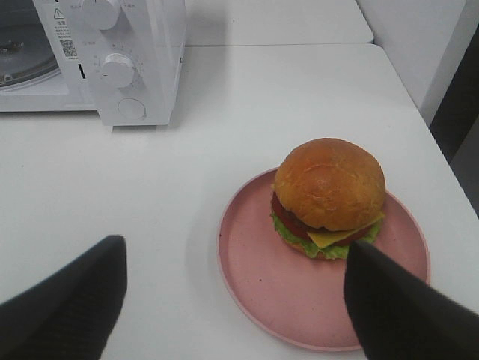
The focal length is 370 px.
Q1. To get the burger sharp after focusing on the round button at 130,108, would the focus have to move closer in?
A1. yes

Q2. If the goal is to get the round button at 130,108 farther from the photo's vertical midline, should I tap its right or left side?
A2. right

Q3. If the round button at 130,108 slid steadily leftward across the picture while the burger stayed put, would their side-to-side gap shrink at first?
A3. no

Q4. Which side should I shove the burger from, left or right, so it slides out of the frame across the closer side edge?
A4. left

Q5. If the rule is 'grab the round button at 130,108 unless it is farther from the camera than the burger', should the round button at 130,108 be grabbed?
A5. no

